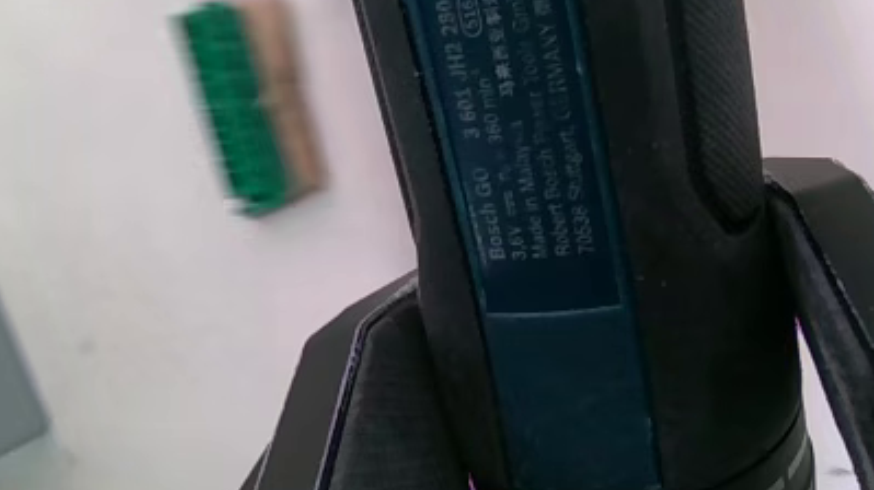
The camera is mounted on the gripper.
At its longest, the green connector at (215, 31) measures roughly 0.04 m.
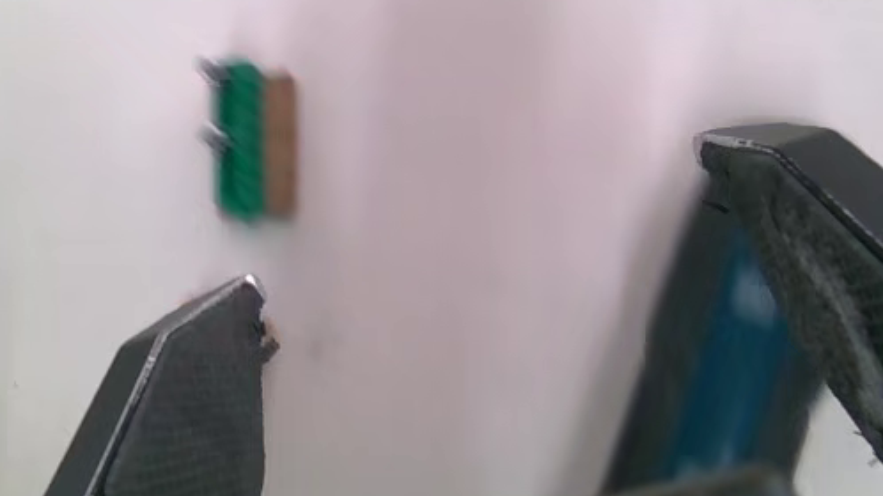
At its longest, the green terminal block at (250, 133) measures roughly 0.04 m.
